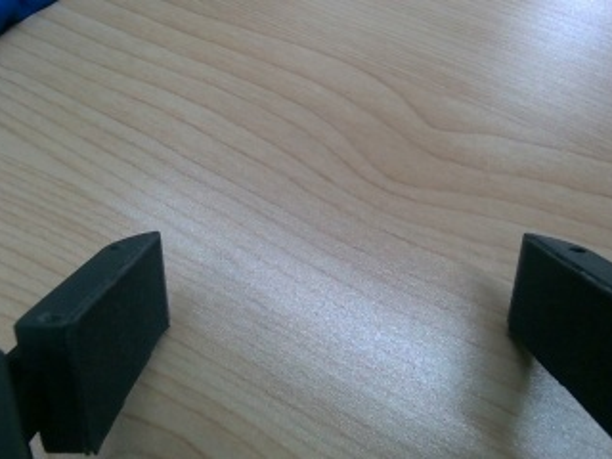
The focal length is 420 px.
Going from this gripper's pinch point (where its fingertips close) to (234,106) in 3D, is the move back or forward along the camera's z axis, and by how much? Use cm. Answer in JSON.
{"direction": "forward", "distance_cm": 2.1}

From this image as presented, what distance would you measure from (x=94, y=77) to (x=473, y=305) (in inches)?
5.43

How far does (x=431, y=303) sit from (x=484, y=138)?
58 mm

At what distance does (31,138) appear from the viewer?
127 mm

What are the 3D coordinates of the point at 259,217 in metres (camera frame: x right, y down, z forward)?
(-0.013, -0.003, 0.114)

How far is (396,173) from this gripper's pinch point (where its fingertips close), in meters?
0.033

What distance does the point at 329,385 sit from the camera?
3.70 inches

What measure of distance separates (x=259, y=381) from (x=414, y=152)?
79mm

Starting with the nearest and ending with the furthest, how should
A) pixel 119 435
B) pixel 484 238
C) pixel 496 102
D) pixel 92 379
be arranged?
pixel 92 379
pixel 119 435
pixel 484 238
pixel 496 102

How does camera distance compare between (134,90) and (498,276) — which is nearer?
(498,276)

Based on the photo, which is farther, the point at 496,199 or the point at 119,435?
the point at 496,199

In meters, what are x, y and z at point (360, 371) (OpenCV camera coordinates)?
(0.013, 0.033, 0.095)

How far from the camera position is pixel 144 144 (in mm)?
126

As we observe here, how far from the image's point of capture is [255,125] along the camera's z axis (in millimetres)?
130

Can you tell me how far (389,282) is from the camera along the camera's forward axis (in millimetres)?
106

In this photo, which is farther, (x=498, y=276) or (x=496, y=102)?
(x=496, y=102)

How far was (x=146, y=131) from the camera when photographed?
128 mm

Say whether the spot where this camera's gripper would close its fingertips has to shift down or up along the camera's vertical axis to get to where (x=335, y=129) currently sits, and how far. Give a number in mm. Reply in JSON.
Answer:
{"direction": "up", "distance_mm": 40}

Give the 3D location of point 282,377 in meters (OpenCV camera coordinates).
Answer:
(-0.005, 0.034, 0.095)

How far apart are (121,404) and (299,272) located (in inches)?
2.02

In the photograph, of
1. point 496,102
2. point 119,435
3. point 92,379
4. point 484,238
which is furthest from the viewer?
point 496,102

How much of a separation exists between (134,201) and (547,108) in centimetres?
13.1

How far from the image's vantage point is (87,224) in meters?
0.113

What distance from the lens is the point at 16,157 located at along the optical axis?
12.3 cm

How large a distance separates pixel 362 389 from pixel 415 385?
0.040ft

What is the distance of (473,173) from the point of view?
0.400 feet

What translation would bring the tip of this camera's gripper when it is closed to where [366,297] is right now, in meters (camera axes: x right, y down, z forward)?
(0.008, 0.008, -0.008)
